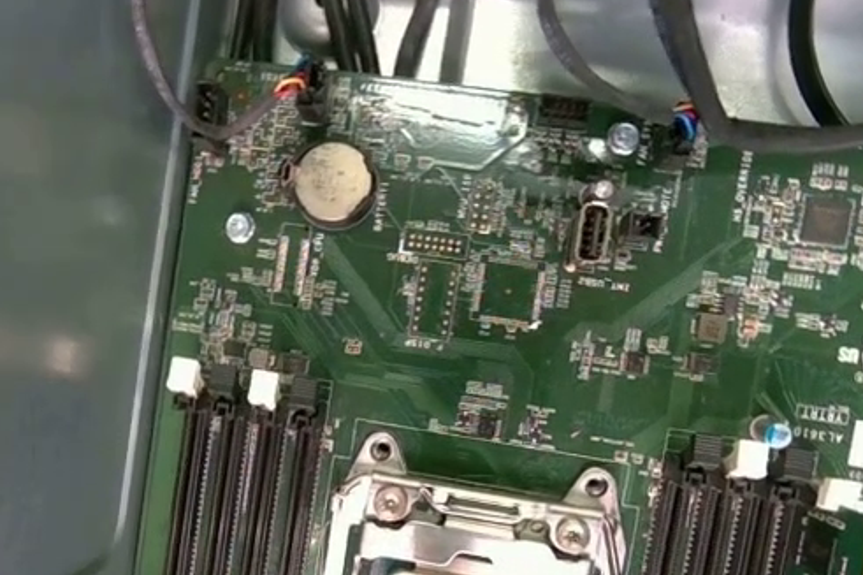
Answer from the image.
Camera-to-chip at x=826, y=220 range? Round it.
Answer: I'd estimate 17 cm.
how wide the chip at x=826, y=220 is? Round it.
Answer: Roughly 1 cm.
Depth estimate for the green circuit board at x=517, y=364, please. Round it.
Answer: The green circuit board at x=517, y=364 sits about 18 cm away.
